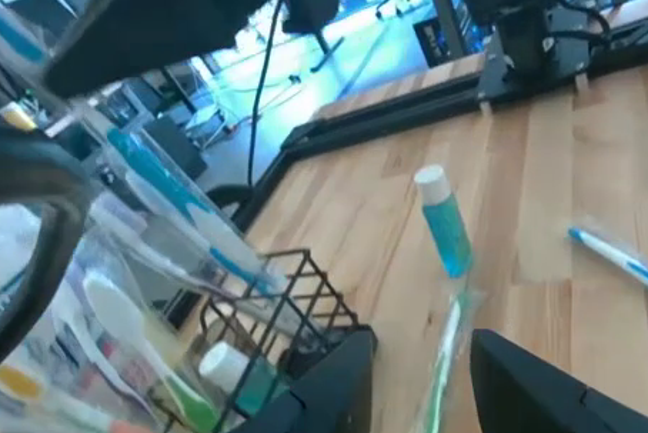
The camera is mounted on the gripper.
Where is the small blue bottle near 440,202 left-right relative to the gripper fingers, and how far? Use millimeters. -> right 29 millimeters
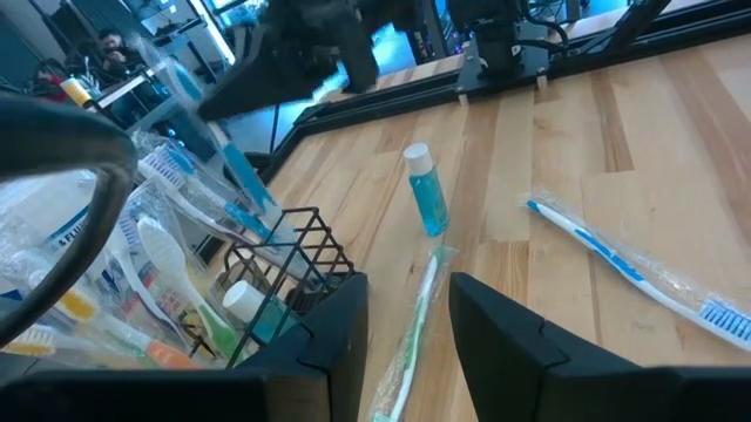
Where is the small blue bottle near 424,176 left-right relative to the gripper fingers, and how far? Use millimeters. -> right 30 millimeters
